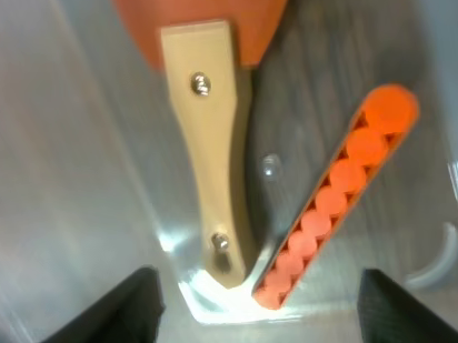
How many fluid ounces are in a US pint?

There are 16 US fluid ounces in a US pint.

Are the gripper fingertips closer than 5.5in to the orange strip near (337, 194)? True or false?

true

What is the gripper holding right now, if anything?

Nothing.

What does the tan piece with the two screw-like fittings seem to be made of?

It looks like wood or tan plastic, with shiny metal fittings.

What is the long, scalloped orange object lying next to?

A tan handle-like piece.

